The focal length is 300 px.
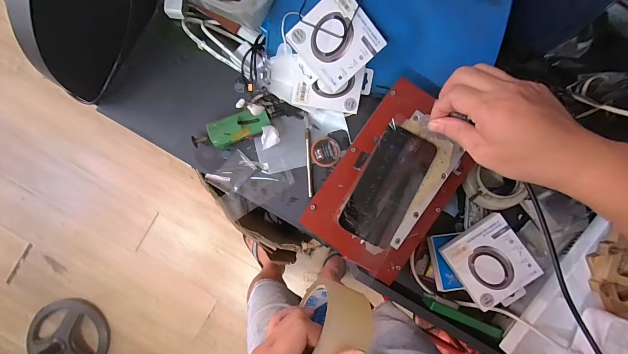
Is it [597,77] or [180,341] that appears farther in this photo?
[180,341]

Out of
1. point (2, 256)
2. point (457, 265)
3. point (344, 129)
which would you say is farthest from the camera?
point (2, 256)

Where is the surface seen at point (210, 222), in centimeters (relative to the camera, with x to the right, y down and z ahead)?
(-43.5, 19.3, 128.5)

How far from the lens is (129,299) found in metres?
1.272

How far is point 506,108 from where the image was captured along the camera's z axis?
0.266 meters

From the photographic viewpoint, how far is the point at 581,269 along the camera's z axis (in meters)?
0.438

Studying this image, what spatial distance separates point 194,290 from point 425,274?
3.548ft

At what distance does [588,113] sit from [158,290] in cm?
146.0

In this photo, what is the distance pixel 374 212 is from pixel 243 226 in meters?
0.711

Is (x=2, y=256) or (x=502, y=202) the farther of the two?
(x=2, y=256)

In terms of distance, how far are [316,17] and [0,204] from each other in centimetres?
154.1

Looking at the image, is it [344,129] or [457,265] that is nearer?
[457,265]

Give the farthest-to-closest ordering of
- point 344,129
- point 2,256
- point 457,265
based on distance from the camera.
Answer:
1. point 2,256
2. point 344,129
3. point 457,265

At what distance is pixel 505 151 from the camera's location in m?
0.274

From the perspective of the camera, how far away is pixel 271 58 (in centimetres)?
45.9

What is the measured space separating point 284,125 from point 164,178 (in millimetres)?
978

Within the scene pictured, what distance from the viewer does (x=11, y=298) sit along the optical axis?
1.272 meters

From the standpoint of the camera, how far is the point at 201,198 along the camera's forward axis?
50.99 inches

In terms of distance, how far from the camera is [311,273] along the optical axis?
1.303 metres

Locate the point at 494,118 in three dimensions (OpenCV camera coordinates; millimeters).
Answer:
(160, -52, 270)

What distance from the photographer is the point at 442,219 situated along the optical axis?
0.522 metres

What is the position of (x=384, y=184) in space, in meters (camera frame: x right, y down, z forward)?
(0.088, 0.009, 0.381)

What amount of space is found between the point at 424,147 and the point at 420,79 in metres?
0.173
